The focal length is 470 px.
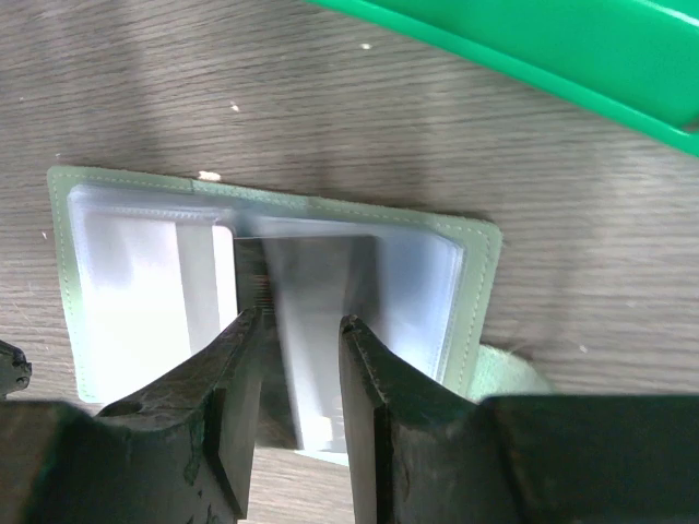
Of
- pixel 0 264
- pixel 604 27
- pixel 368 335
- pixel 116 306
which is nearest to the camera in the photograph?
pixel 604 27

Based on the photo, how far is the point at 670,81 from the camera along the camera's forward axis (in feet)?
0.292

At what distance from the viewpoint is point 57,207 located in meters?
0.177

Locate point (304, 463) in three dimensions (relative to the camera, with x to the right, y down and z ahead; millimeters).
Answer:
(-19, 84, 195)

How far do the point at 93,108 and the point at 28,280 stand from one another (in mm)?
88

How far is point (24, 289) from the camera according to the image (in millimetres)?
199

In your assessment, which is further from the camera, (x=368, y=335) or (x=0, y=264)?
(x=0, y=264)

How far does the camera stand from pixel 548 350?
154 mm

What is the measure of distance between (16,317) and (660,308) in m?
0.252

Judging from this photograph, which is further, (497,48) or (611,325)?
(611,325)

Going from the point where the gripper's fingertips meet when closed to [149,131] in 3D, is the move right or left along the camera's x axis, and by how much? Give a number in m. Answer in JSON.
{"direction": "left", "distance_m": 0.053}

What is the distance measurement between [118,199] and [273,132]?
0.211 feet

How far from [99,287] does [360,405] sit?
127 millimetres

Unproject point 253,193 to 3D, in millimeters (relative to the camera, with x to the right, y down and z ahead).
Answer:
(-32, -23, 157)

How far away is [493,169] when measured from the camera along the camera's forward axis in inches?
5.45

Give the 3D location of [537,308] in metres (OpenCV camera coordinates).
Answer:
(0.057, 0.014, 0.150)

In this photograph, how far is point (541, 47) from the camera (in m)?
0.094

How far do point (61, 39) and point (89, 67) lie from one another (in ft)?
0.043

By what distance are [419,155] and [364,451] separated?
0.087 metres

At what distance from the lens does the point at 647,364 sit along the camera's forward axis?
5.83 inches

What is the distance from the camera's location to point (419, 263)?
0.152m

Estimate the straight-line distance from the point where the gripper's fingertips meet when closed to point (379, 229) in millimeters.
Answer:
39

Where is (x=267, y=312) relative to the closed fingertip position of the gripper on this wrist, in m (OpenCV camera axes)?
(-0.013, -0.002, 0.015)

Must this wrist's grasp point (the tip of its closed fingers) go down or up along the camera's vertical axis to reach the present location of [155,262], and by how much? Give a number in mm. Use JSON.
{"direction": "up", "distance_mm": 20}

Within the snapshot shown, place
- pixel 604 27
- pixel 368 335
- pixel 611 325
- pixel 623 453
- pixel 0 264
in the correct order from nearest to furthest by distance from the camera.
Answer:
pixel 623 453
pixel 604 27
pixel 368 335
pixel 611 325
pixel 0 264

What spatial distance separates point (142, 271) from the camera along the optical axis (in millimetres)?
167

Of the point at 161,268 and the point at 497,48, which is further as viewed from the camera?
the point at 161,268
